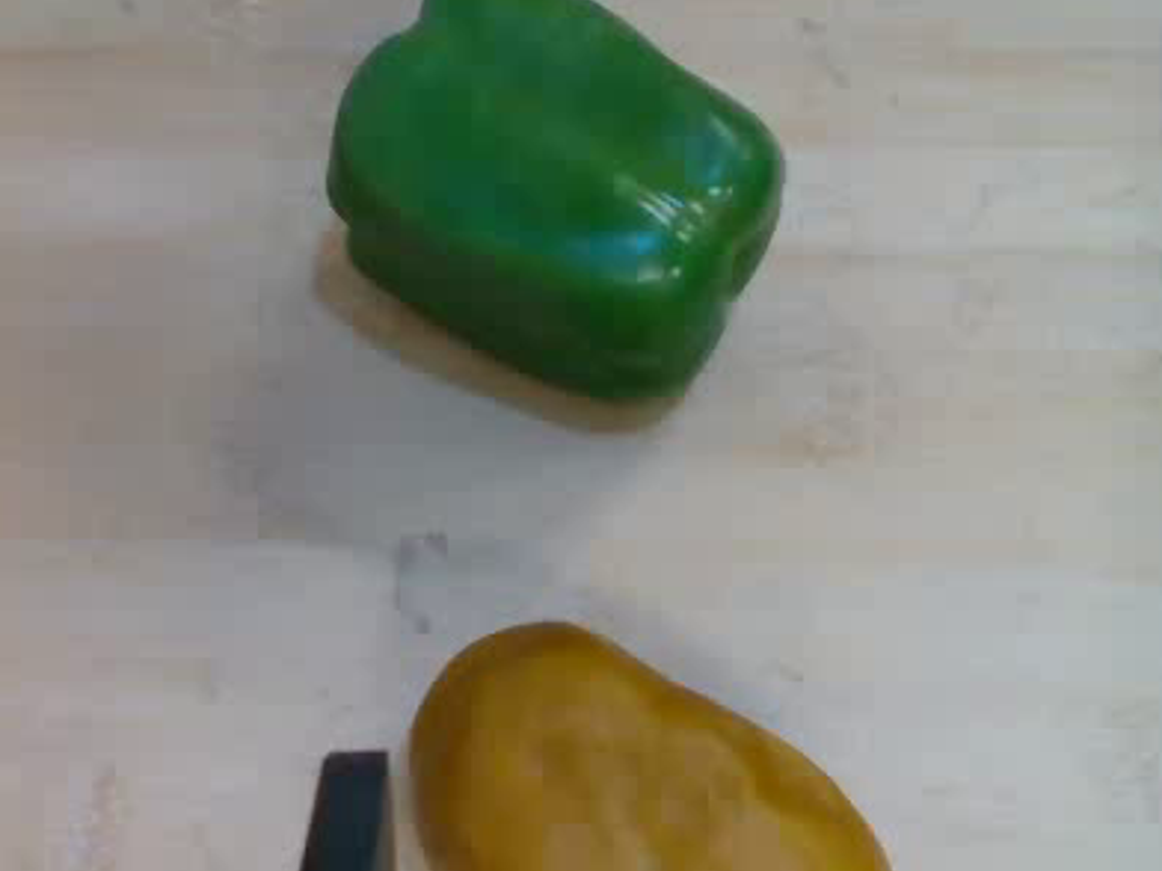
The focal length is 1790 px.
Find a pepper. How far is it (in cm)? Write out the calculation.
Position in the image: (552, 182)
Edge pixels: (360, 67), (732, 300)
Span in pixels = √((732 - 360)² + (300 - 67)²) = 439 px
Actual span ≈ 8.6 cm
Depth = focal length · actual span / span in pixels = 1790 · 8.6 / 439 = 35.1 cm
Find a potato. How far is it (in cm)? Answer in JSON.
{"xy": [653, 845], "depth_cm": 30.8}
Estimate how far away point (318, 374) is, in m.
0.40
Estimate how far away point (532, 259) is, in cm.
34.1
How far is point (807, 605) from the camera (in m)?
0.37
